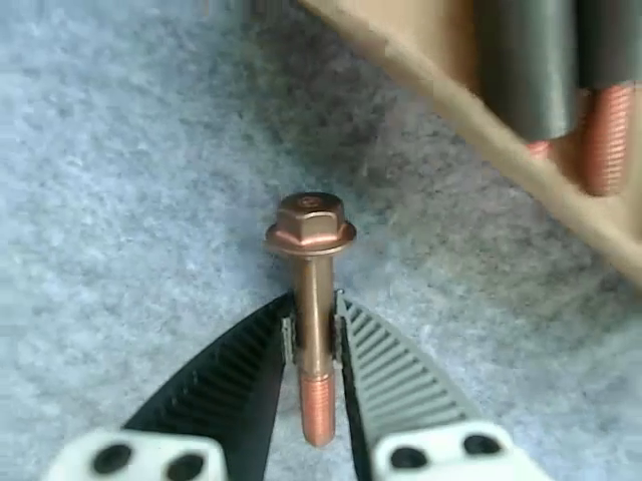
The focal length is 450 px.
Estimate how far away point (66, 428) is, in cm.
13.6
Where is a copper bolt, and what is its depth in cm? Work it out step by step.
Location: (609, 115)
Edge pixels: (600, 194), (612, 87)
Apparent size = sqrt((612 - 600)^2 + (194 - 87)^2) = 108 px
True size ≈ 2.4 cm
Depth = focal length * true size / apparent size = 450 * 2.4 / 108 = 10.0 cm
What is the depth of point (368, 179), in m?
0.111
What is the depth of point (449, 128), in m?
0.107
